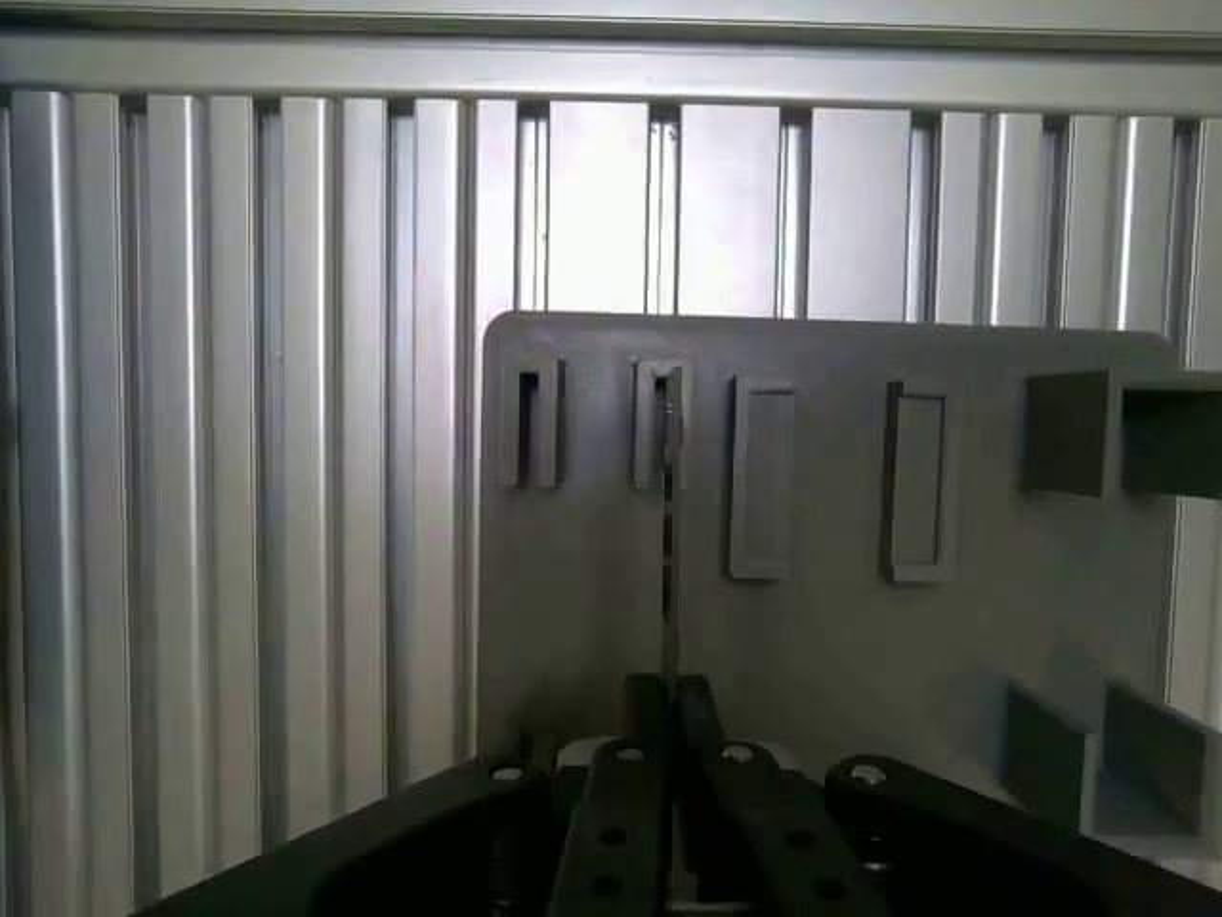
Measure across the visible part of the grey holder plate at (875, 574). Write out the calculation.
True size ≈ 21.0 cm
Edges: (481, 543), (1168, 568)
Size in pixels = √((1168 − 481)² + (568 − 543)²) = 687 px
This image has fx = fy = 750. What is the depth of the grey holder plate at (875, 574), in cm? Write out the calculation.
Distance from the camera = focal length × true size ÷ size in pixels = 750 × 21.0 ÷ 687 = 22.9 cm
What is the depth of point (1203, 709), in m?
0.237
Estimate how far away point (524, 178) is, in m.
0.229
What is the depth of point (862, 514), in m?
0.224
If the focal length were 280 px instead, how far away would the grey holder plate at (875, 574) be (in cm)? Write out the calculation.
Distance from the camera = focal length × true size ÷ size in pixels = 280 × 21.0 ÷ 687 = 8.6 cm
